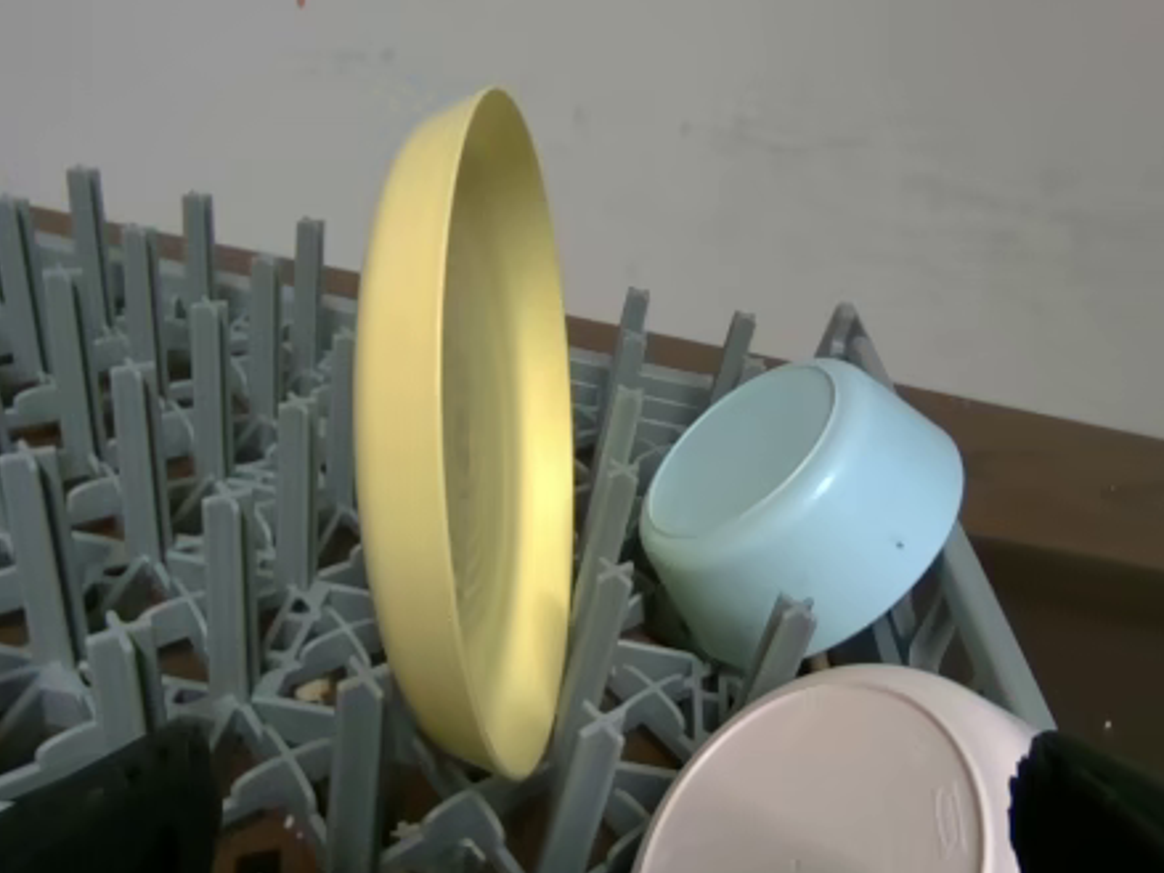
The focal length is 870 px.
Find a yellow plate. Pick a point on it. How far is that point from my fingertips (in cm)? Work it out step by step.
Where the fingertips would meet: pixel (610, 773), depth ≈ 9.5 cm
Yellow plate: pixel (462, 375), depth ≈ 27.5 cm
Forward = object depth - fingertip depth = 27.5 - 9.5 = 18.0 cm
Right of the fingertips ≈ -4.9 cm
Down from the fingertips ≈ -6.3 cm
Distance = sqrt(forward^2 + right^2 + down^2) = sqrt(18.0^2 + (-4.9)^2 + (-6.3)^2) = 19.7 cm
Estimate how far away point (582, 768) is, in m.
0.190
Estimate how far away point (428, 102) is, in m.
0.542
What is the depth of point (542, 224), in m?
0.295
